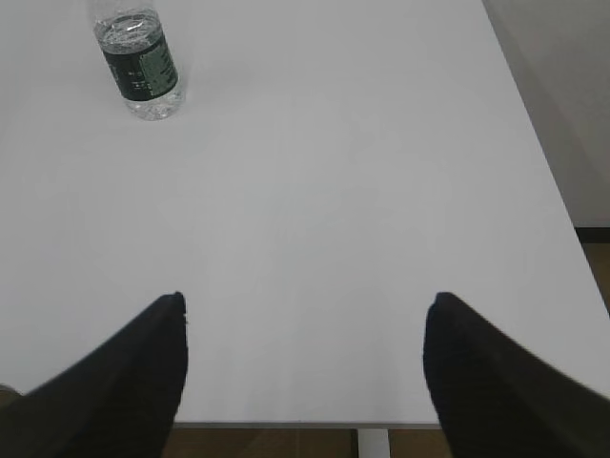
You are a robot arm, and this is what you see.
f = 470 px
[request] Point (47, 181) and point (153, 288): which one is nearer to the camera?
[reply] point (153, 288)
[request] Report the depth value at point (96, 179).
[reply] 44.2 cm
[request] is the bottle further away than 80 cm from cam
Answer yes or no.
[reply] no
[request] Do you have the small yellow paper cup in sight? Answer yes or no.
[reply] no
